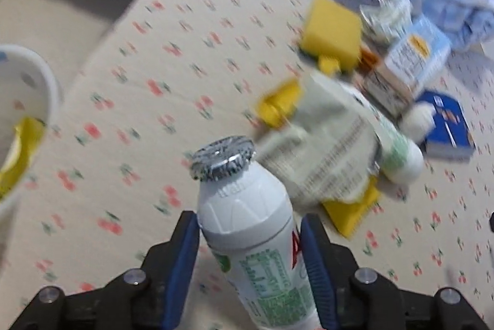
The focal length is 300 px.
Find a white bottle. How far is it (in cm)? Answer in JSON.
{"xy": [246, 221], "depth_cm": 9.6}
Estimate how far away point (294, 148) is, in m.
0.20
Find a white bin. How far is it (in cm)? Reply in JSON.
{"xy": [11, 83], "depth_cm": 24.1}
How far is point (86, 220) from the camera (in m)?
0.16
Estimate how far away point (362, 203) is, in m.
0.21
